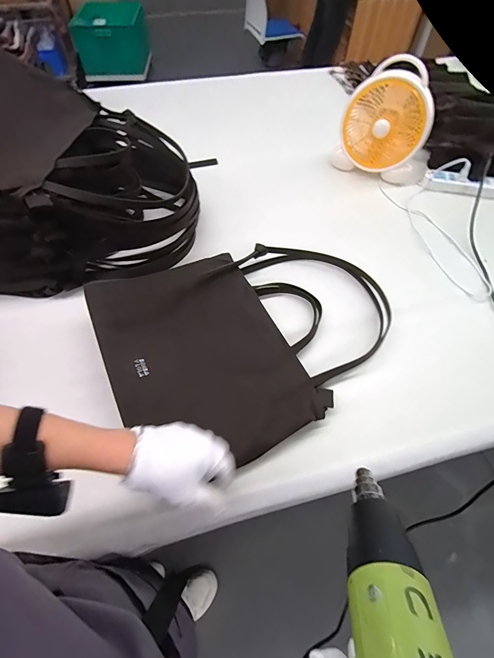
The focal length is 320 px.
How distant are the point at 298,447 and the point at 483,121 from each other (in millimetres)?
964

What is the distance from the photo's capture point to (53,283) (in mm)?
622

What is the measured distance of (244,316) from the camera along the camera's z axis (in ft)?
1.974

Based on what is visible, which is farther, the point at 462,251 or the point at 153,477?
the point at 462,251

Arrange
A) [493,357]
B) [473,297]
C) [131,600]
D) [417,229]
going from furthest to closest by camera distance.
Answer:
[417,229] → [473,297] → [493,357] → [131,600]

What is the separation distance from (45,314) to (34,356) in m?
0.087

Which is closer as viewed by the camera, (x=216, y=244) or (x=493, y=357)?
(x=493, y=357)

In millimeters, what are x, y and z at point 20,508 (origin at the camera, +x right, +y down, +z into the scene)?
(-219, 174, 308)

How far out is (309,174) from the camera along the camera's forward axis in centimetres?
87.9

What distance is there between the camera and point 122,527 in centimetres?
43.8

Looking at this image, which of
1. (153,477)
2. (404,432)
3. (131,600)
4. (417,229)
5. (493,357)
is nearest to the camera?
(153,477)

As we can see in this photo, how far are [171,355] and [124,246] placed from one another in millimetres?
255

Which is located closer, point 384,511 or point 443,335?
point 384,511

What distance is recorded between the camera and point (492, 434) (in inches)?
19.94

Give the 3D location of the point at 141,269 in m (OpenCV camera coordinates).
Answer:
(-0.214, -0.119, 0.647)

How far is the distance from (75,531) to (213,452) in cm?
24.0

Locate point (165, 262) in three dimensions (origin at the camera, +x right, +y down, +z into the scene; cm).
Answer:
(-17.2, -14.0, 67.5)

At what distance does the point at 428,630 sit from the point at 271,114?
1.245m

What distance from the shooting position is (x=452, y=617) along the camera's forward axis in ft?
3.298

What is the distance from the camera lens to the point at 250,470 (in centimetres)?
47.2

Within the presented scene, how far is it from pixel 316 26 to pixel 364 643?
9.576 ft

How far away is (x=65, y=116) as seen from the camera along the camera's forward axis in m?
0.615

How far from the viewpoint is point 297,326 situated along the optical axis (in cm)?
60.8
